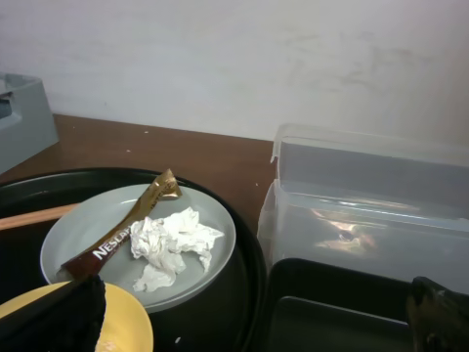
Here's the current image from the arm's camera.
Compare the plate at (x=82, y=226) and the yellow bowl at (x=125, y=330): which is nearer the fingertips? the yellow bowl
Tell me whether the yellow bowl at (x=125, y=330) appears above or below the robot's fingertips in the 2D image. below
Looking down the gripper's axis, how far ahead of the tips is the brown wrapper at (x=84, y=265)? around 14.4 cm
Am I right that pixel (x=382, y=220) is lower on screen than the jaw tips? no
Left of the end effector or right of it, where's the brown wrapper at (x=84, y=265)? left
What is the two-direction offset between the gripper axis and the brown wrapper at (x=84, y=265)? left by 14.8 cm, then down by 11.4 cm
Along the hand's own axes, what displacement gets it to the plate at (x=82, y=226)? left by 18.3 cm, then down by 11.7 cm, then forward by 20.8 cm
